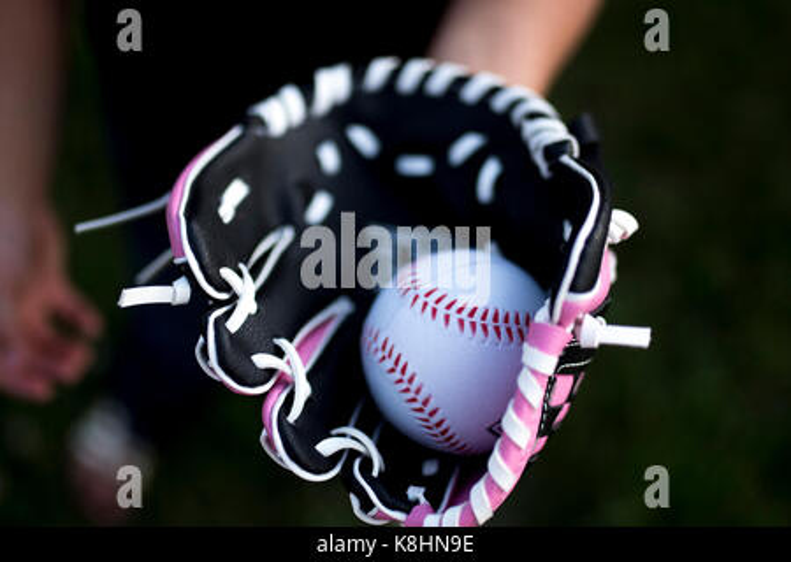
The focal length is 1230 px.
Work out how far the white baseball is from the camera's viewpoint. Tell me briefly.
Approximately 45.1 centimetres.
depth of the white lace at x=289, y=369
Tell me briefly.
Around 43.8 centimetres.
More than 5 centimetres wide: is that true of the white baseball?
Yes
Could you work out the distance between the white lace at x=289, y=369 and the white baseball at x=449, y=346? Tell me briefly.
roughly 6.0 centimetres
